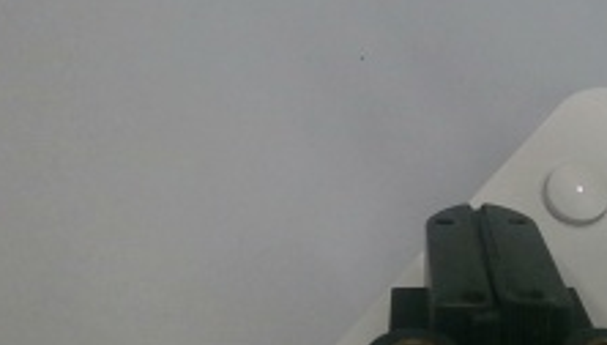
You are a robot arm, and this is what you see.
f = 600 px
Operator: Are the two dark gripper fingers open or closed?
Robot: The two gripper fingers are closed, or very nearly so.
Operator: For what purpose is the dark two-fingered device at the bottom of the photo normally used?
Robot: It is normally used for grasping and holding objects.
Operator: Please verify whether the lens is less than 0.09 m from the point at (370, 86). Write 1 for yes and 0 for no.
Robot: 0
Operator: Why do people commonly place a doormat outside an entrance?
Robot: People commonly place a doormat there so that visitors can wipe dirt from their shoes before entering.
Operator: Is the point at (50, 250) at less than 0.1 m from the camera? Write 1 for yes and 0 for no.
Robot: 0
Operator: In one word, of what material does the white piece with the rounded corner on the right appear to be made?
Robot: Plastic
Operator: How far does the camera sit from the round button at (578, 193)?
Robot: 0.121 m
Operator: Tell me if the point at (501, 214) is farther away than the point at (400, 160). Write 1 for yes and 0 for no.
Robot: 0
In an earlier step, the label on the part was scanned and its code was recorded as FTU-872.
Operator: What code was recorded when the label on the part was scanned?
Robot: The recorded code was FTU-872.
